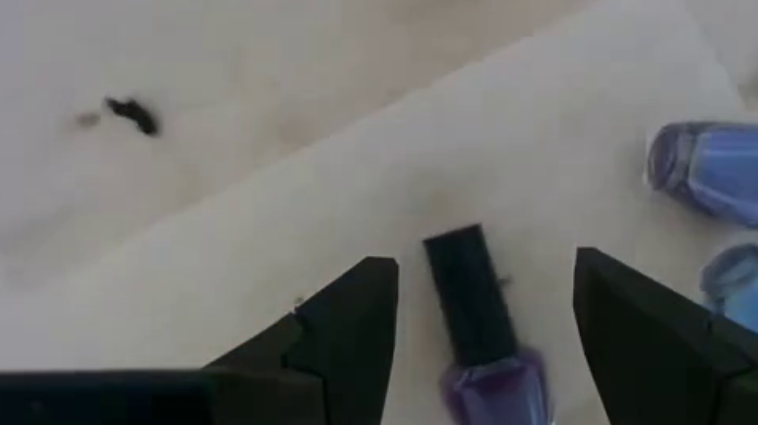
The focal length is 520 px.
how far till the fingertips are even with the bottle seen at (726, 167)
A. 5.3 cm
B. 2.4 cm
B

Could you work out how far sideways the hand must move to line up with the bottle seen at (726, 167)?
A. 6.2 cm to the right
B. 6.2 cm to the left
A

